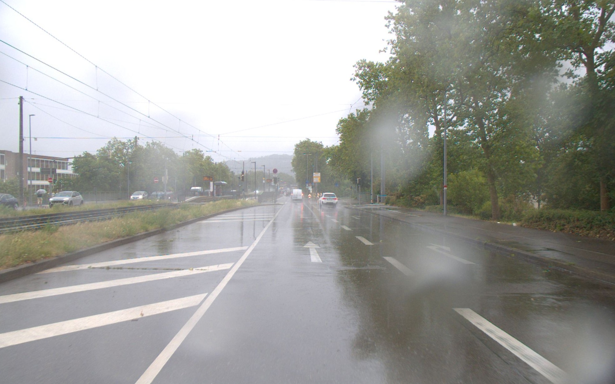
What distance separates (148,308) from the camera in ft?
23.1

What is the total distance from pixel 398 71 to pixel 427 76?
1.78 m

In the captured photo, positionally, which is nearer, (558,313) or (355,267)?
(558,313)

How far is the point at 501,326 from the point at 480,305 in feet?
3.97

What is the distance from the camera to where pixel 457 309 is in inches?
287

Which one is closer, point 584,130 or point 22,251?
point 22,251

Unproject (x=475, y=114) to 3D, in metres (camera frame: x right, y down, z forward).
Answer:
(8.28, -3.66, 26.30)

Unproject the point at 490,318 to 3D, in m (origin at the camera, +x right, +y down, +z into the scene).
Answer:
(2.30, 1.52, 6.71)

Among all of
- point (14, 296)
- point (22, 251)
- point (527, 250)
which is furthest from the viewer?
point (527, 250)

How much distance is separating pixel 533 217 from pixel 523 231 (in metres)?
3.13

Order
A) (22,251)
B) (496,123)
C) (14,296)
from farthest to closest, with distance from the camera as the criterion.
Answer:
1. (496,123)
2. (22,251)
3. (14,296)

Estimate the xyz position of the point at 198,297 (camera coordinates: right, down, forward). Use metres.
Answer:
(-1.56, 1.45, 7.72)

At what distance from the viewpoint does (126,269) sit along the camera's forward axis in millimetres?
10411

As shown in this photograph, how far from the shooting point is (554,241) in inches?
604

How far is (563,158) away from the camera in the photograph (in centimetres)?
1875

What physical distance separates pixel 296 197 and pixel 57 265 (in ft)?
216

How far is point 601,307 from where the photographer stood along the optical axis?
7437 mm

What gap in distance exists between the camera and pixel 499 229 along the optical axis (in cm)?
1978

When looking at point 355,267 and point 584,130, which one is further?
point 584,130

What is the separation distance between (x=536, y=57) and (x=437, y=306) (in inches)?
453

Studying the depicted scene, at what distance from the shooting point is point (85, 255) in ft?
38.7

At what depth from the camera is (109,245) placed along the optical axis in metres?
13.5

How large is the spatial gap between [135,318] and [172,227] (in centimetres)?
1310
